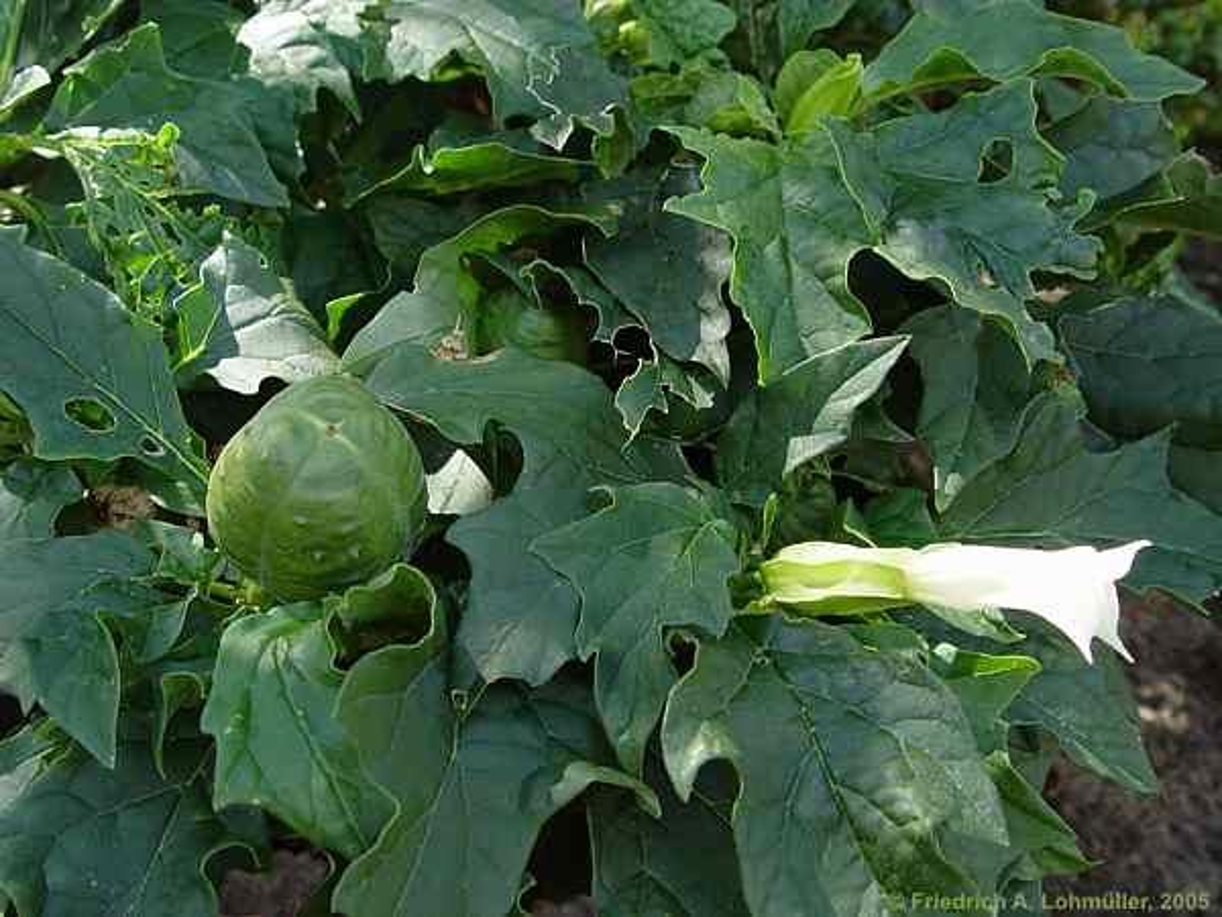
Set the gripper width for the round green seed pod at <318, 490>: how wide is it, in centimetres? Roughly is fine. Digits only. 4
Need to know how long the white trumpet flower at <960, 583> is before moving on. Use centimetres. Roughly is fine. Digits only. 7
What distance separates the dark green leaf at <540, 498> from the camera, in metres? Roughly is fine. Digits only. 0.53
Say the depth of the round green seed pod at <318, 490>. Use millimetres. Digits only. 500
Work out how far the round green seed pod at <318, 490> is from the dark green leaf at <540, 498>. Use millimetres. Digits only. 55
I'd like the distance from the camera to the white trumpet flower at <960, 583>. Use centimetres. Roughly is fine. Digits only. 49
